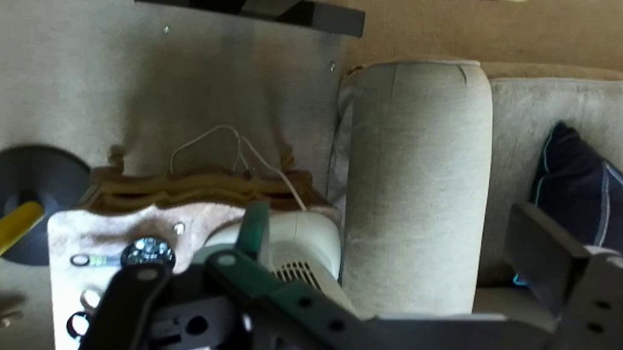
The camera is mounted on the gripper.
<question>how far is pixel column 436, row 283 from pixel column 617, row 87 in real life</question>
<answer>780 mm</answer>
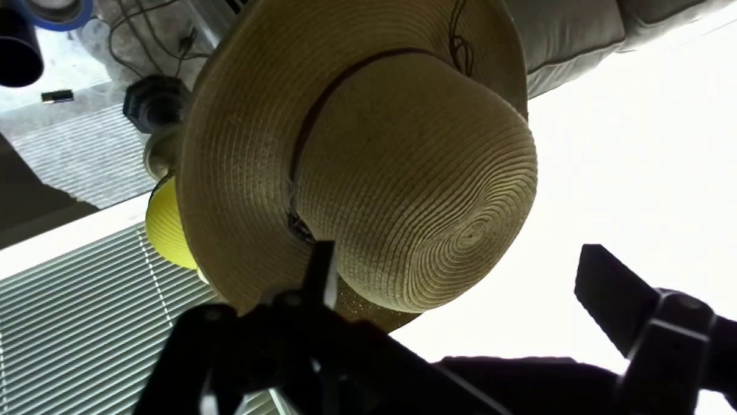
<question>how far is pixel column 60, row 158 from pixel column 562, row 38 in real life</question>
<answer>1091 mm</answer>
